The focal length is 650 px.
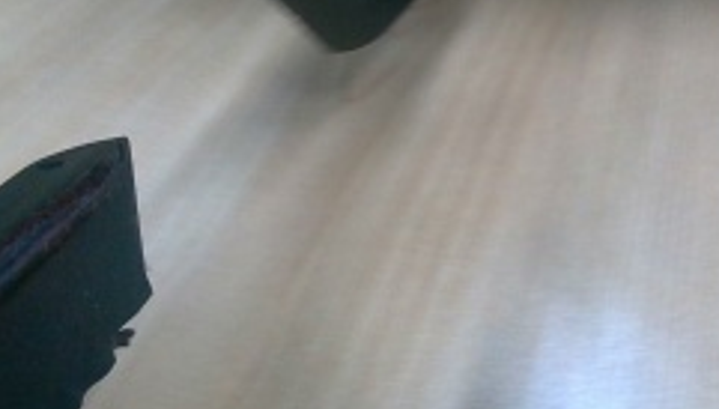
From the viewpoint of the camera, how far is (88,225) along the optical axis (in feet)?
0.248

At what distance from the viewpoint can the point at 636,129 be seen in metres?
0.183

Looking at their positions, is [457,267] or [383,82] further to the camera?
[383,82]

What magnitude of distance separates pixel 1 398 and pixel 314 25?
8.8cm

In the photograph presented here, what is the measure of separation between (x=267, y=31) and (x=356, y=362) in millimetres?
101

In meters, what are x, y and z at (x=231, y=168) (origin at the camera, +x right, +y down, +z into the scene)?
(-0.031, -0.009, 0.159)

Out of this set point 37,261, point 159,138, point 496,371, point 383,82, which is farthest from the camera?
point 383,82

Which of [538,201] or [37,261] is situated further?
[538,201]

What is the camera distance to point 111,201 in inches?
3.15

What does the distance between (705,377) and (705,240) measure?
38 millimetres

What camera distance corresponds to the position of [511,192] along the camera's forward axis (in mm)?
164

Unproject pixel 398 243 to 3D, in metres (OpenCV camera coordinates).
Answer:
(0.009, 0.009, 0.152)

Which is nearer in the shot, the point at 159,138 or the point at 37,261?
the point at 37,261

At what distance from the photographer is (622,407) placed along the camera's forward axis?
136 millimetres

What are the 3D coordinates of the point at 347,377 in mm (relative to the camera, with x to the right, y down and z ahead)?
(-2, 34, 134)

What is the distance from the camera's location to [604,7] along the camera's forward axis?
0.213m

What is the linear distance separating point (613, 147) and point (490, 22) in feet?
0.185

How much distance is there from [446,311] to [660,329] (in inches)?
1.97

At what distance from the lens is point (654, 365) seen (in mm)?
142

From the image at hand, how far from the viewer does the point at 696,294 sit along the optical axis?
6.05 inches

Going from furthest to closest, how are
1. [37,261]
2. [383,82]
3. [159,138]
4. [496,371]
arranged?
[383,82]
[159,138]
[496,371]
[37,261]

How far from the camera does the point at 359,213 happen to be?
15.6 cm
